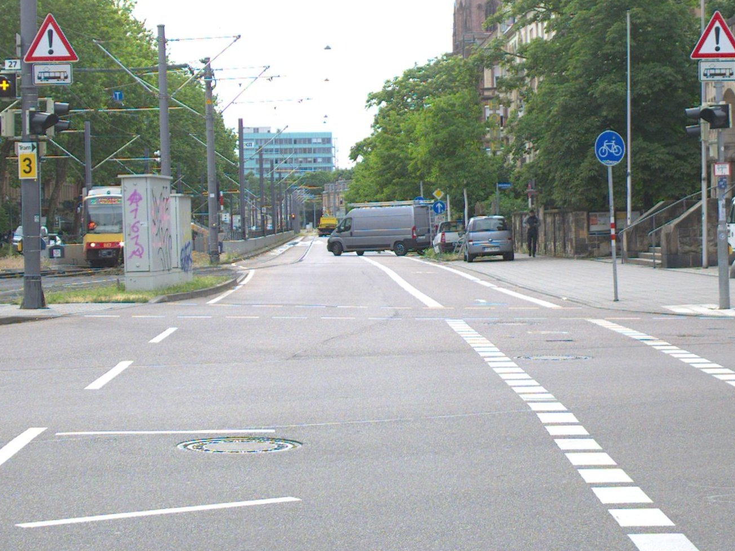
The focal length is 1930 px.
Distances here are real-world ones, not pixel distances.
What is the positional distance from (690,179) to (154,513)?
57.2m

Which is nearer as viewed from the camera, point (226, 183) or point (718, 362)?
point (718, 362)

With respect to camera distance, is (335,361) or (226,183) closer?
(335,361)

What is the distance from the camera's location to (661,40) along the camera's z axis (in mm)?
66765

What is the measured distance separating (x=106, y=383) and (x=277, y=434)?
4570 mm

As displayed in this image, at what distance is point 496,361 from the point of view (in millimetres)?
18889

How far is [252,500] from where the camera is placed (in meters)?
10.1

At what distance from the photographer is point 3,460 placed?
38.1 ft

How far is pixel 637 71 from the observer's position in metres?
65.7

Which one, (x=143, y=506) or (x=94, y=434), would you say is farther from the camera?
(x=94, y=434)

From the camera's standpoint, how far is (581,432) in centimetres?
1277

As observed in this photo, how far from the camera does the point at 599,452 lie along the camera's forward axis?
38.7 ft

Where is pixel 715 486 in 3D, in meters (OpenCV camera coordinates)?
(1.86, 1.12, 10.28)

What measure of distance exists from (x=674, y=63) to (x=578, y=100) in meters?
3.42

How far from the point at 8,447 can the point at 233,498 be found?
2.74 meters

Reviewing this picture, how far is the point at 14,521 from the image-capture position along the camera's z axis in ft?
30.5

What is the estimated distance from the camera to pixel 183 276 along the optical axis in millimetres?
35384

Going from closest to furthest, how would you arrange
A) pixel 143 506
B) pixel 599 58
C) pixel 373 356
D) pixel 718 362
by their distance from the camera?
pixel 143 506 < pixel 718 362 < pixel 373 356 < pixel 599 58

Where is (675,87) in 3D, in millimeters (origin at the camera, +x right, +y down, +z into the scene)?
(10324, -6241, 64442)

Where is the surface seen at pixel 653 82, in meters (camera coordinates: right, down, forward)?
(9.73, -6.53, 65.37)

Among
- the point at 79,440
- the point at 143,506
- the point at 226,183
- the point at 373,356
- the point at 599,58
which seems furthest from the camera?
the point at 226,183

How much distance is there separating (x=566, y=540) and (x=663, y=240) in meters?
49.8

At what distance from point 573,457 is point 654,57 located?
55958 mm
